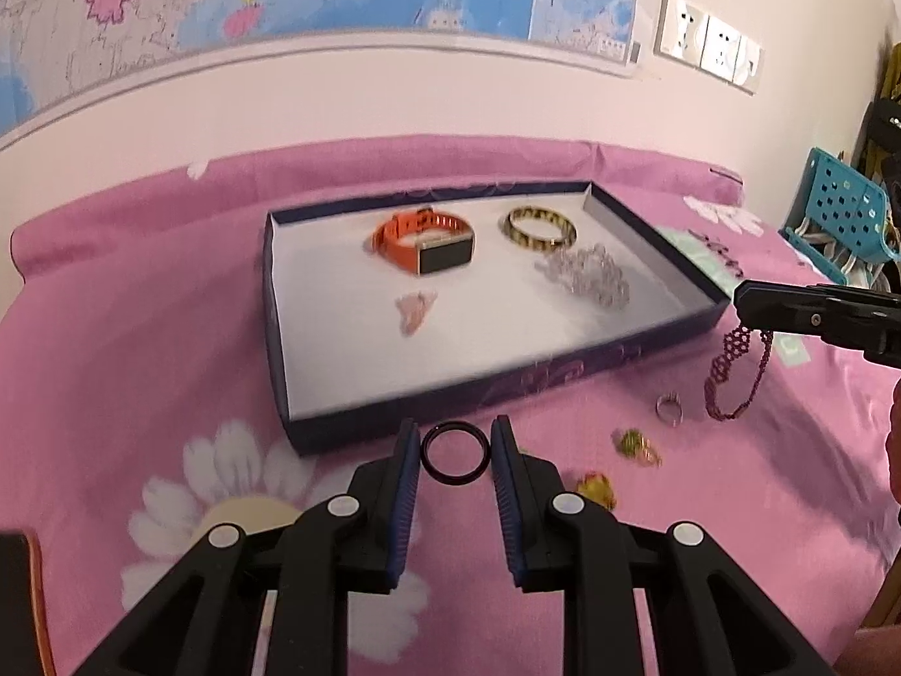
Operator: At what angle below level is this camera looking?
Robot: Around 46 deg.
